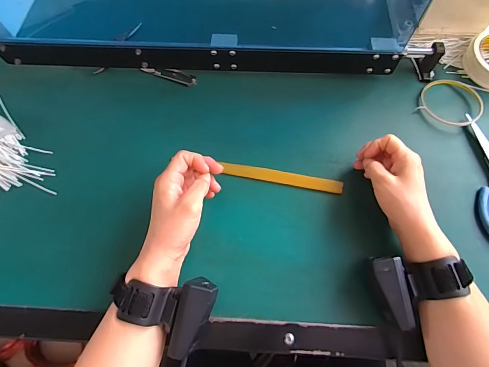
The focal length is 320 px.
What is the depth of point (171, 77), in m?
0.513
